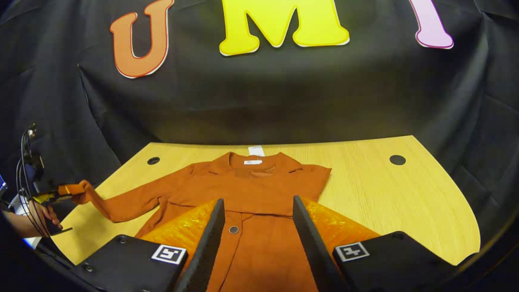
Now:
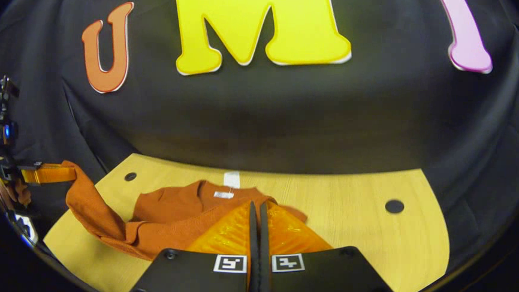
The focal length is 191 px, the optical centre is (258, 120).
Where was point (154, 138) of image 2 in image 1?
[182, 118]
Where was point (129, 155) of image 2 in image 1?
[147, 144]
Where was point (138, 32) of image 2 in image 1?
[179, 23]
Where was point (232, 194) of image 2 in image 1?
[260, 161]
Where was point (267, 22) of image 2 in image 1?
[293, 18]
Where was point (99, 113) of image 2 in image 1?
[121, 99]
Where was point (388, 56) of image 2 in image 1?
[374, 41]
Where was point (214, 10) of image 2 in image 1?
[254, 8]
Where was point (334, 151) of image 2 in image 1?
[342, 116]
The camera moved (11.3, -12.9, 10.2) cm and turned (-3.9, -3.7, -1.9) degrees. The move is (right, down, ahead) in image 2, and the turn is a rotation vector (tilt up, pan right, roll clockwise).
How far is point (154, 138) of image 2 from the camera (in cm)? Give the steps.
Same point in image 1: (182, 118)
Lens distortion: too large to triangulate
Depth ≈ 56.6 cm
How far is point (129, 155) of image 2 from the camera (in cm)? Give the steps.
Same point in image 1: (147, 144)
Lens distortion: too large to triangulate
Depth ≈ 73.2 cm
